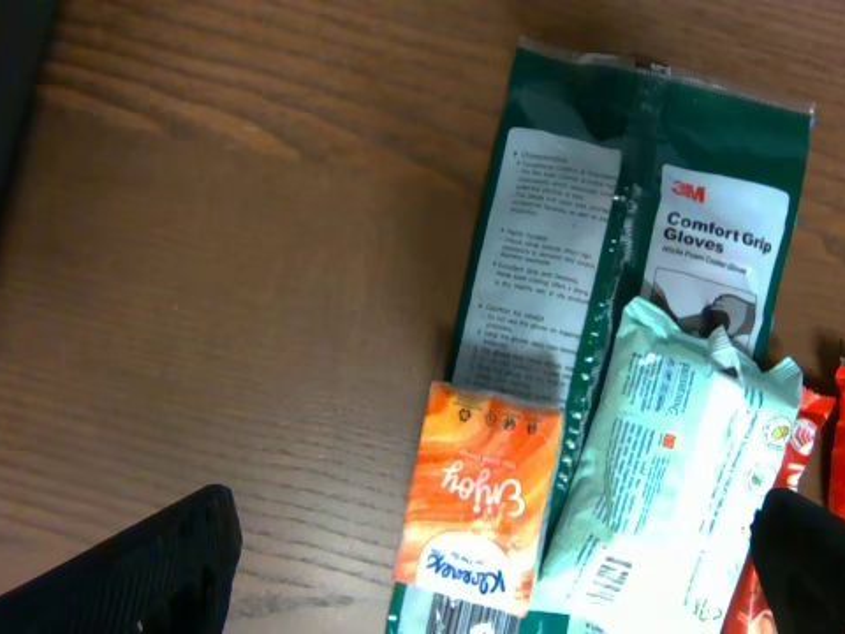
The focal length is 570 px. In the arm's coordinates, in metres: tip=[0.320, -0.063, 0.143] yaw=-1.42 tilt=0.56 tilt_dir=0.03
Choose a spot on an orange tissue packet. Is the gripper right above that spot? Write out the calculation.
Orange tissue packet: pixel (481, 485)
Going straight down, the gripper lands at: (466, 441)
Gap right in the image ≈ 0.005 m
Gap up in the image ≈ -0.015 m
Image right, in the arm's axes = (cos(yaw), sin(yaw)) = (cos(-1.42), sin(-1.42)) = (0.150, -0.989)
Image up, in the arm's axes = (-sin(yaw), cos(yaw)) = (0.989, 0.150)
Move = gap right × image right + gap up × image up = 0.005 × (0.150, -0.989) + (-0.015) × (0.989, 0.150) = (-0.014, -0.007) m
New position = tip + move = (0.320, -0.063) + (-0.014, -0.007) = (0.306, -0.070) m
Distance to move = √((-0.014)² + (-0.007)²) = 0.016 m
Lined up (within 0.02 m)? 0.016 < 0.02, so yes
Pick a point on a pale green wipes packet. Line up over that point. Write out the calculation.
Pale green wipes packet: pixel (696, 412)
Going straight down, the gripper lands at: (466, 441)
Gap right in the image ≈ 0.085 m
Gap up in the image ≈ 0.010 m
Image right, in the arm's axes = (cos(yaw), sin(yaw)) = (cos(-1.42), sin(-1.42)) = (0.150, -0.989)
Image up, in the arm's axes = (-sin(yaw), cos(yaw)) = (0.989, 0.150)
Move = gap right × image right + gap up × image up = 0.085 × (0.150, -0.989) + 0.010 × (0.989, 0.150) = (0.023, -0.083) m
New position = tip + move = (0.320, -0.063) + (0.023, -0.083) = (0.343, -0.146) m
Distance to move = √(0.023² + (-0.083)²) = 0.086 m
Lined up before moving (within 0.02 m)? 0.086 ≥ 0.02, so no
